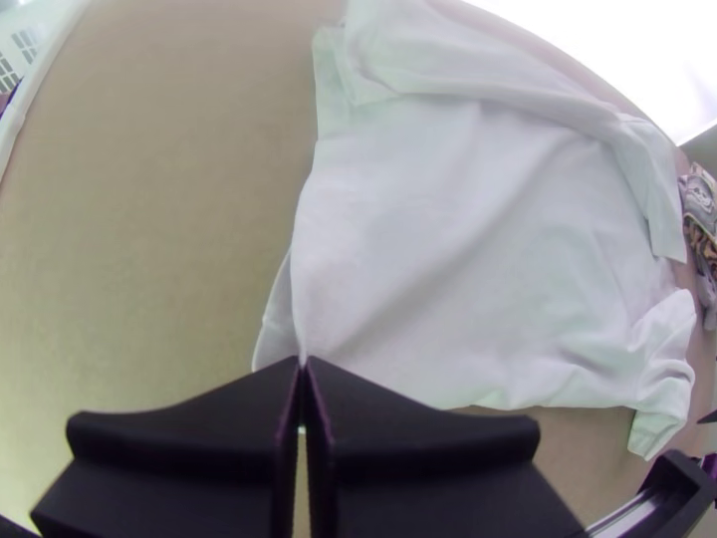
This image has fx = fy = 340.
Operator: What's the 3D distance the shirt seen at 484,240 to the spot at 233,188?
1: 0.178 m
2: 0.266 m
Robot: 1: 0.178 m
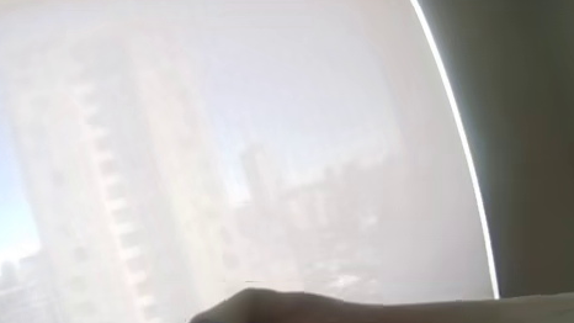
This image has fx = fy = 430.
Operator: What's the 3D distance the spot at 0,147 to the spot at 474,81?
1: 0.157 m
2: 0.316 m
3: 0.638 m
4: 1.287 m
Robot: 4: 1.287 m
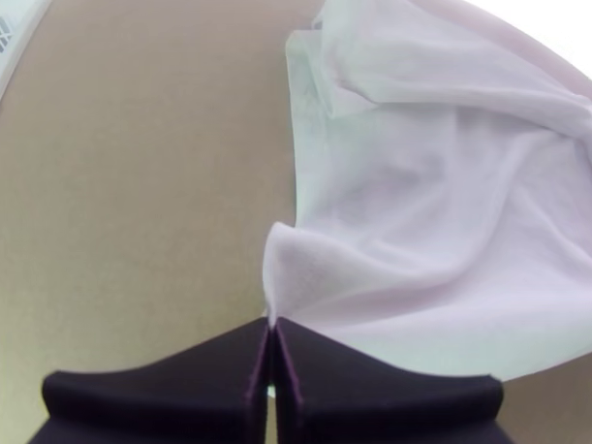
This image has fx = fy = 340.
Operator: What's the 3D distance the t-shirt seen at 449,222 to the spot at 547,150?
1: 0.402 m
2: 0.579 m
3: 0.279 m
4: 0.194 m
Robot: 4: 0.194 m
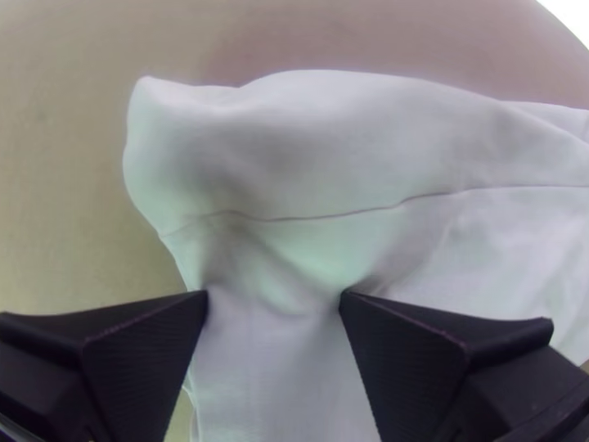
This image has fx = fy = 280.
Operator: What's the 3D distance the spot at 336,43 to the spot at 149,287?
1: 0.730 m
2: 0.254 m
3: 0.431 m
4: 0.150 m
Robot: 4: 0.150 m
